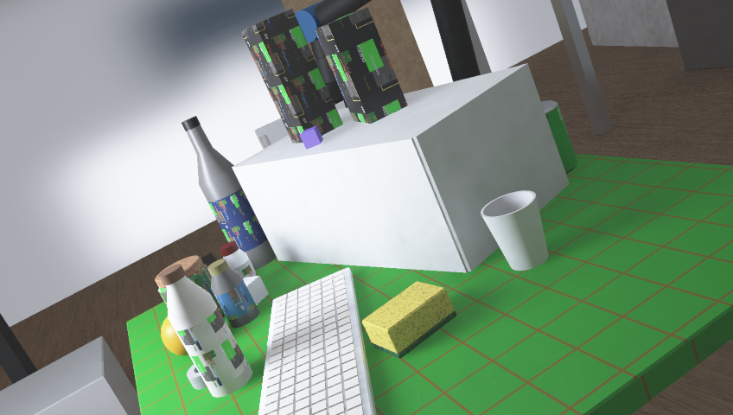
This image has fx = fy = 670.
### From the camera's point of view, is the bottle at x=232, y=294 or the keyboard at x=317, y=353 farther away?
bottle

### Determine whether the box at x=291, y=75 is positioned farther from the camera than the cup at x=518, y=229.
Yes.

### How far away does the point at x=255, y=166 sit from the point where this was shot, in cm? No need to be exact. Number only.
114

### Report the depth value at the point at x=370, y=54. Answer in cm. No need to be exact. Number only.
102

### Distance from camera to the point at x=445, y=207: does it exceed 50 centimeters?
Yes.

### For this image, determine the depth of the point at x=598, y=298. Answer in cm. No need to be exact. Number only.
70

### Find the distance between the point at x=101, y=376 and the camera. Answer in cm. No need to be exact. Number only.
204

